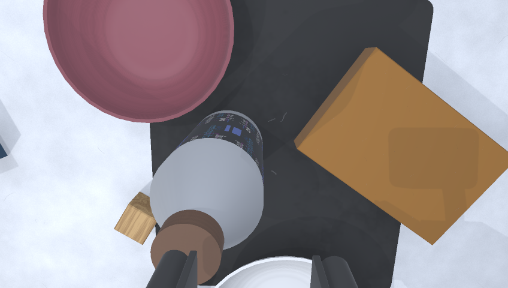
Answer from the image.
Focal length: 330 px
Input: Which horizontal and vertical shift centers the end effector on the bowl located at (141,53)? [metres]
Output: left: 0.104 metres, up: 0.084 metres
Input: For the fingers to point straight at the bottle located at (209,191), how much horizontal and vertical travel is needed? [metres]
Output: left: 0.023 metres, up: 0.012 metres
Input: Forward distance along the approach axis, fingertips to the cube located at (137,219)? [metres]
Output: 0.176 metres
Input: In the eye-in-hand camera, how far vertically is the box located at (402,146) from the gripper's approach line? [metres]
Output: up: 0.006 metres
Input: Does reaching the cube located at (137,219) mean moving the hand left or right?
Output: left
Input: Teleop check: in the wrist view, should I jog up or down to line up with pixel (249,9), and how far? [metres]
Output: up: 0.120 metres
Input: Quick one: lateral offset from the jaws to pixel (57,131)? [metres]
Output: left: 0.192 metres
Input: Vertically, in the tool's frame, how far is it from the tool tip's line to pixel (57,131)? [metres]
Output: up: 0.012 metres
